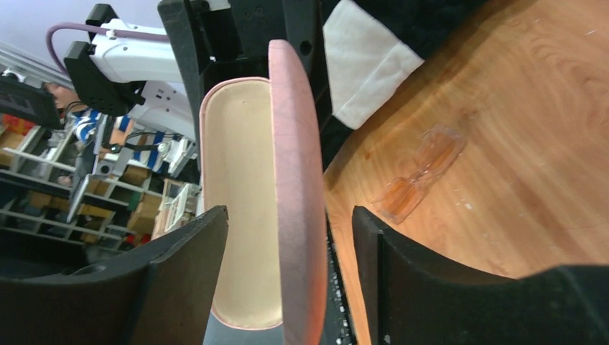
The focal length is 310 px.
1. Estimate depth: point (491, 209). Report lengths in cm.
It's roughly 33.7 centimetres from the lens.
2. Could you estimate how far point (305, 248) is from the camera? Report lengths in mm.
That's 128 millimetres.
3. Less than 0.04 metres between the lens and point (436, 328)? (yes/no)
no
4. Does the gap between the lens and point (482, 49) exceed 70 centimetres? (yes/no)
no
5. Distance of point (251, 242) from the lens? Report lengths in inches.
Point (251, 242) sits about 7.5 inches away.
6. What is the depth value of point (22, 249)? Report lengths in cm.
About 350.9 centimetres from the camera.
